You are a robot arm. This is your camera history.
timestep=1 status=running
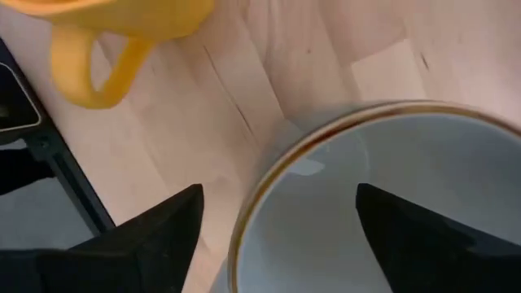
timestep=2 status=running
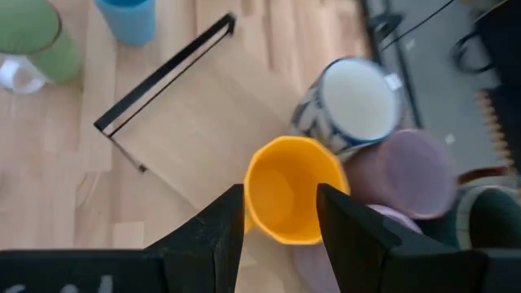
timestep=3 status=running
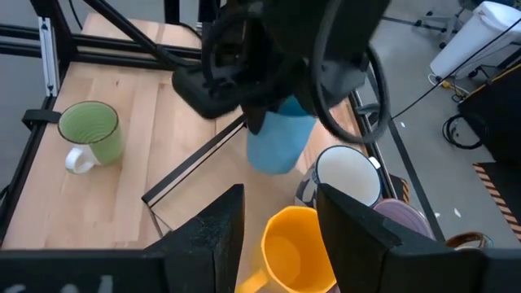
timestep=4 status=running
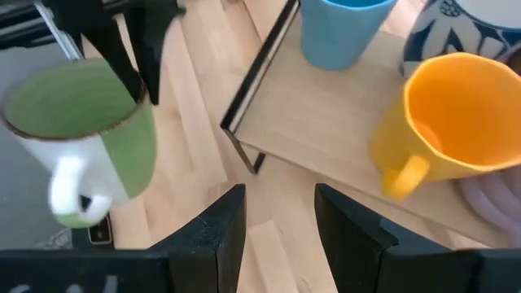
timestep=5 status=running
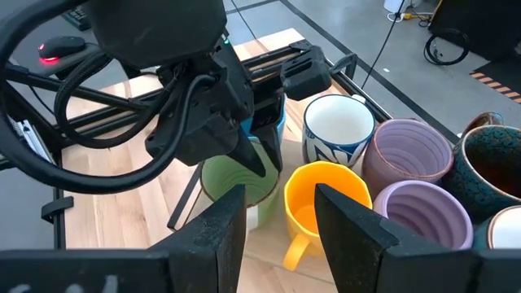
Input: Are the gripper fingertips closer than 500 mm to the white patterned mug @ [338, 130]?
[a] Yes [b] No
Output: a
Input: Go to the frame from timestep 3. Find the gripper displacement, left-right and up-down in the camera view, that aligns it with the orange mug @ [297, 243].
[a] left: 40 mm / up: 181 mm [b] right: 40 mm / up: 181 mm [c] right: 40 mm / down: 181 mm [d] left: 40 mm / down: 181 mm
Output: c
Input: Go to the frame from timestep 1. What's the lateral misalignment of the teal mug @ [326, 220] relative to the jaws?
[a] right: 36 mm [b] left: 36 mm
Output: a
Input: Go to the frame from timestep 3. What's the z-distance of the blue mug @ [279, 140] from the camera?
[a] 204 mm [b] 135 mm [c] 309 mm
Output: c
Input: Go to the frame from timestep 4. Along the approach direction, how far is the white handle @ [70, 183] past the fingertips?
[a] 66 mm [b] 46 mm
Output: b
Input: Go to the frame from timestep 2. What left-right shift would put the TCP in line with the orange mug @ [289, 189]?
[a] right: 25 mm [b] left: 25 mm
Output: a
